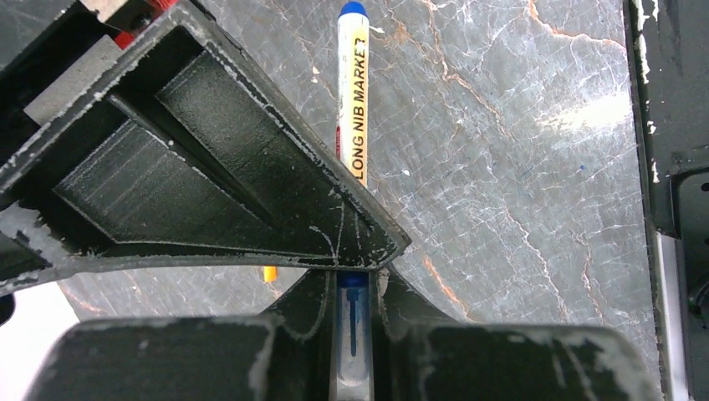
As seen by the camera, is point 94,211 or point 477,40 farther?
point 477,40

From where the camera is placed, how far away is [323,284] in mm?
96

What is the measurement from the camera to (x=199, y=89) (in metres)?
0.087

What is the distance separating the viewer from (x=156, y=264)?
92mm

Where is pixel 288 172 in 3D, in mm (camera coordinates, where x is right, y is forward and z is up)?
(-19, 95, 8)

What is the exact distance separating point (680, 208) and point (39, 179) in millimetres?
335

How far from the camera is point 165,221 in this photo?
3.70 inches

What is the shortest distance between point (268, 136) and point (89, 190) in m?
0.046

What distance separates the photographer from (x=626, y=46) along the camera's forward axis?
22.7cm

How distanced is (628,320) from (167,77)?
0.356 m

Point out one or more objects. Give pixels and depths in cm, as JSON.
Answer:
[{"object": "white marker", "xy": [351, 109], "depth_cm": 12.4}]

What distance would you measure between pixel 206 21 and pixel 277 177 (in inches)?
1.53

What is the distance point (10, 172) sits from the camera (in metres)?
0.076

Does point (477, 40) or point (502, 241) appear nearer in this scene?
point (477, 40)

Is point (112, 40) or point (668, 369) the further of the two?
point (668, 369)

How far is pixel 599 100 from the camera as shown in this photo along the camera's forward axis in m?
0.241

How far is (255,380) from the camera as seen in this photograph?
0.031 metres

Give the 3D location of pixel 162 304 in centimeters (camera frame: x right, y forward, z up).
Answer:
(-25.3, 45.9, -13.2)
